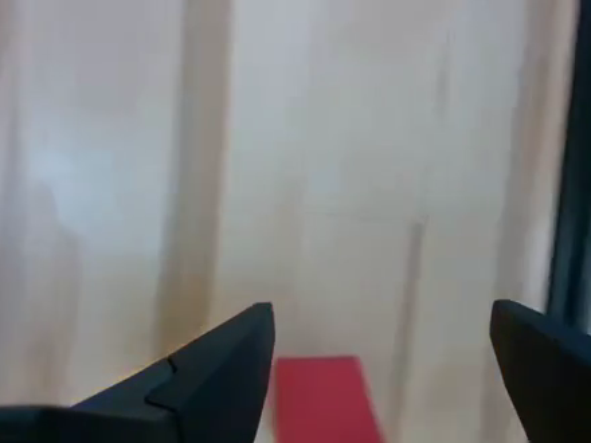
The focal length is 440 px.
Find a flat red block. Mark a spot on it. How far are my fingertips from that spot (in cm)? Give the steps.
Where the fingertips would meet: pixel (383, 322), depth ≈ 11.0 cm
Flat red block: pixel (328, 423), depth ≈ 12.7 cm
Ahead = object depth - fingertip depth = 12.7 - 11.0 = 1.7 cm
Right of the fingertips ≈ -1.4 cm
Down from the fingertips ≈ 3.3 cm
Distance = sqrt(ahead^2 + right^2 + down^2) = sqrt(1.7^2 + (-1.4)^2 + 3.3^2) = 4.0 cm
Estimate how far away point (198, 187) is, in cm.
14.1
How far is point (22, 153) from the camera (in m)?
0.129
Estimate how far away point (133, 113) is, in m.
0.135
